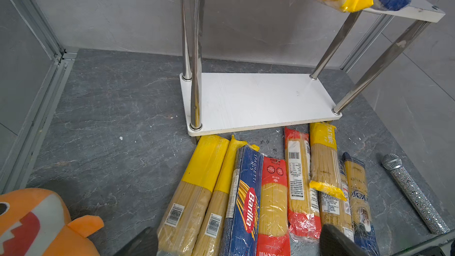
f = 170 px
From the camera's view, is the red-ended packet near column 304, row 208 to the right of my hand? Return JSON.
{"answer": true}

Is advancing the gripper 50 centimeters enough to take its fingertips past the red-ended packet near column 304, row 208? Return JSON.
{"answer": true}

